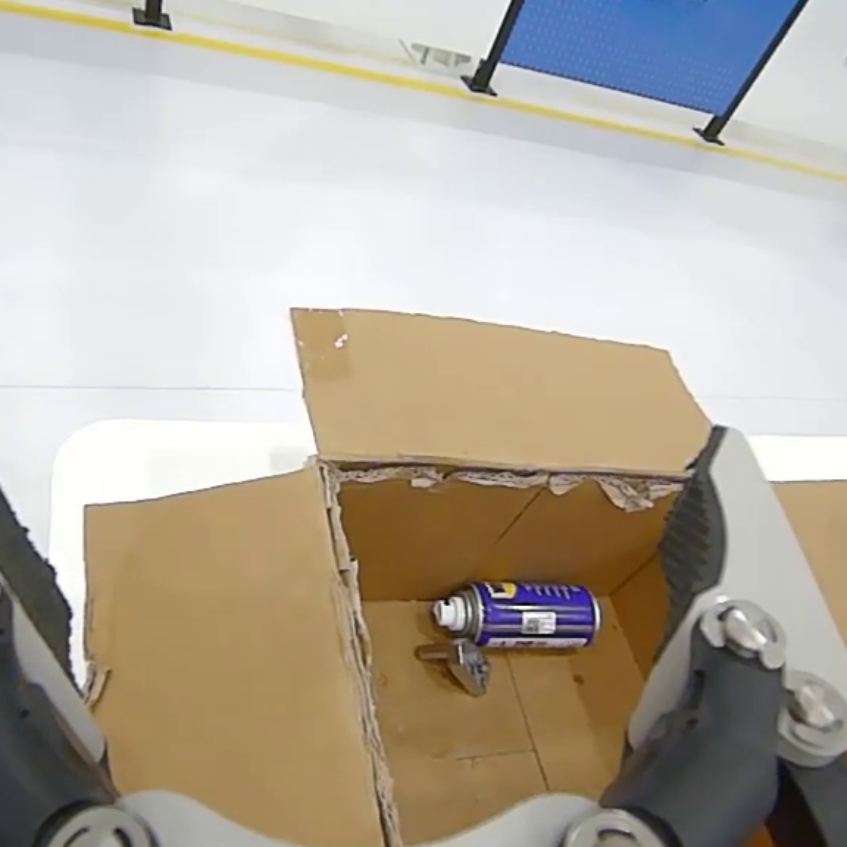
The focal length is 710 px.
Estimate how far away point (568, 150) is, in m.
3.132
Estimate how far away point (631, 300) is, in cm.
238.9
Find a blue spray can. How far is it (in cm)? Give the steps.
Pixel: (524, 613)
Opposite edges: (431, 614), (602, 617)
Span in pixels = √((602 - 431)² + (617 - 614)²) = 171 px
Real span ≈ 12.3 cm
Distance from the camera = focal length · real span / span in pixels = 710 · 12.3 / 171 = 51.1 cm
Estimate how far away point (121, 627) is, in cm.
31.7
